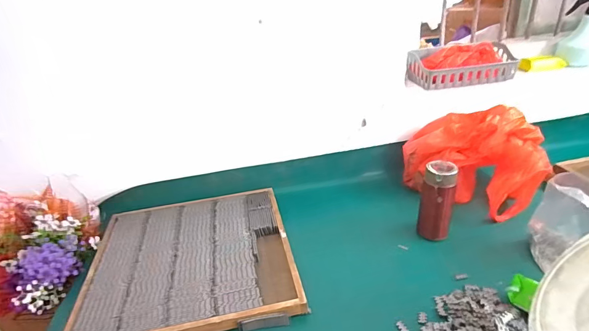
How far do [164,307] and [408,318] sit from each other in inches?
16.16

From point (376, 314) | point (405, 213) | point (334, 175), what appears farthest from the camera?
point (334, 175)

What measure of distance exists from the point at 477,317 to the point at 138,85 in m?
0.919

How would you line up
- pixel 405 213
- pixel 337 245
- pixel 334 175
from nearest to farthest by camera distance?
pixel 337 245
pixel 405 213
pixel 334 175

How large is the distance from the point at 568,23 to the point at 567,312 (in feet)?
3.189

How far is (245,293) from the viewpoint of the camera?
2.059 feet

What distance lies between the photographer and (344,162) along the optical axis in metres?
1.000

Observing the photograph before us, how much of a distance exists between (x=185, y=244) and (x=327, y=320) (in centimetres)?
33.9

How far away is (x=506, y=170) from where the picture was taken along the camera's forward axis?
2.629ft

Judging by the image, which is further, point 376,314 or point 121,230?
point 121,230

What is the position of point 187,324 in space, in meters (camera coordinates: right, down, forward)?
(-0.174, 0.259, 0.582)

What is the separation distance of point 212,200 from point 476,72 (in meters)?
0.735

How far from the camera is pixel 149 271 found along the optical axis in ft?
2.274

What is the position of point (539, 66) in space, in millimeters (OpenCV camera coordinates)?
(659, -266, 994)

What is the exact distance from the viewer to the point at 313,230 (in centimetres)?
79.2

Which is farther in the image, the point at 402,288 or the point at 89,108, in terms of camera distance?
the point at 89,108

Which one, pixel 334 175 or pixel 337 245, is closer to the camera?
pixel 337 245

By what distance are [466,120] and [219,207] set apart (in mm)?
627

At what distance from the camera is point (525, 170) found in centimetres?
76.3

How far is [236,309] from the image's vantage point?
0.604 metres

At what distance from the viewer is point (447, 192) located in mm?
715

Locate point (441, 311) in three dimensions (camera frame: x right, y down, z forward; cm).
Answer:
(24.1, 24.0, 59.4)

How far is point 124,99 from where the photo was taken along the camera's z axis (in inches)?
37.40
